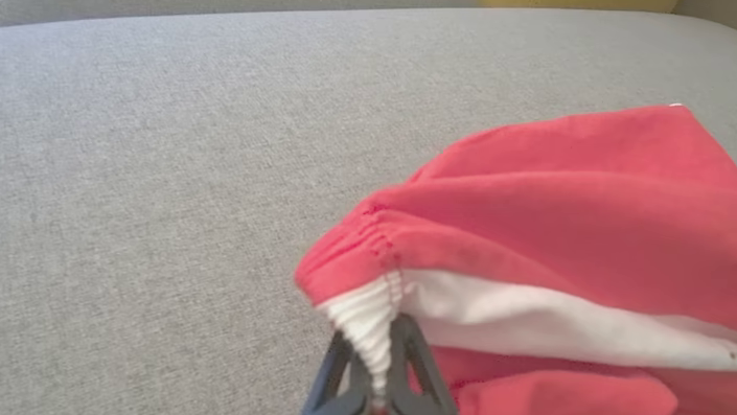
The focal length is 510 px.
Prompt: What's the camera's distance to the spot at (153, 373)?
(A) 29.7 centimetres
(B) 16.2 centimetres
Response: (B)

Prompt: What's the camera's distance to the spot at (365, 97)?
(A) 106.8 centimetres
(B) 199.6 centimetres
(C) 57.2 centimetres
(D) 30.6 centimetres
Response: (D)

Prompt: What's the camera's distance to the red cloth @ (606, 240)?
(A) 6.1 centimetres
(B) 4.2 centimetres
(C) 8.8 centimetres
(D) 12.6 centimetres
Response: (D)

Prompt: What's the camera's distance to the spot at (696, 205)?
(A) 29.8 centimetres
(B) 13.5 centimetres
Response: (B)

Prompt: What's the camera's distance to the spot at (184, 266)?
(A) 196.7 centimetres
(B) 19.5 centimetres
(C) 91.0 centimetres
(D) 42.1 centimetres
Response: (B)

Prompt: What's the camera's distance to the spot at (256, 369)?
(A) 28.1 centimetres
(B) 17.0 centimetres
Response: (B)

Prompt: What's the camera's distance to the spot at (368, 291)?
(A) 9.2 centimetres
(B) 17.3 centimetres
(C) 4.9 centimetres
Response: (A)

